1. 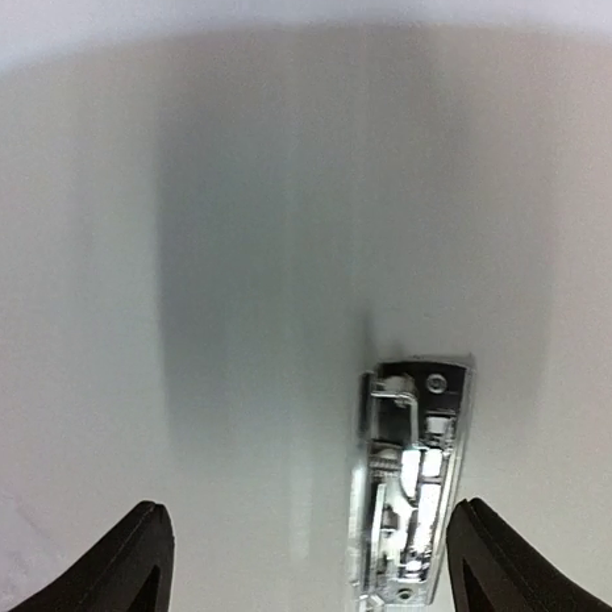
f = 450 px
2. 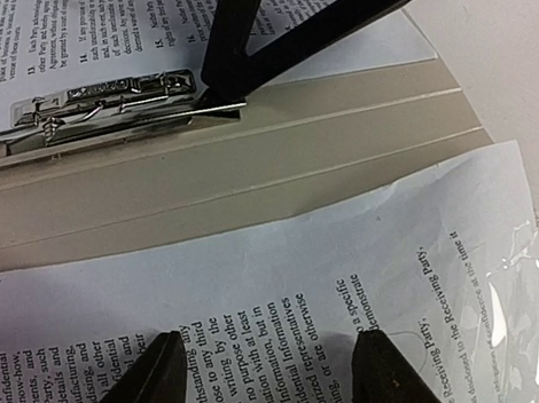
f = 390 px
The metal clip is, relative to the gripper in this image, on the left.
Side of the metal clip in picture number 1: right.
